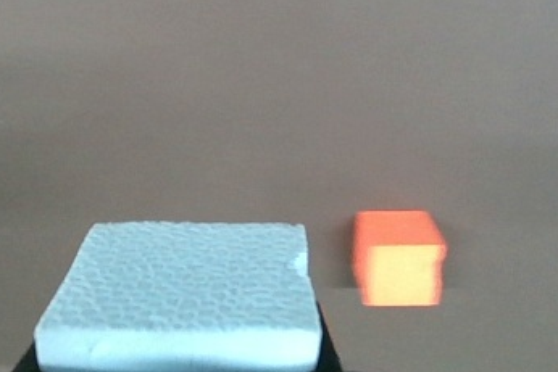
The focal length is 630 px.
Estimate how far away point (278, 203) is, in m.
0.58
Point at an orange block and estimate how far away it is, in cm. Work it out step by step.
Position in the image: (397, 243)
Endpoints: (399, 211), (399, 305)
Apparent span = 305 − 211 = 94 px
Real span ≈ 8.3 cm
Depth = focal length × real span / apparent span = 630 × 8.3 / 94 = 55.6 cm
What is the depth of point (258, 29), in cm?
52.8
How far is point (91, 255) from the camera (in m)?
0.15
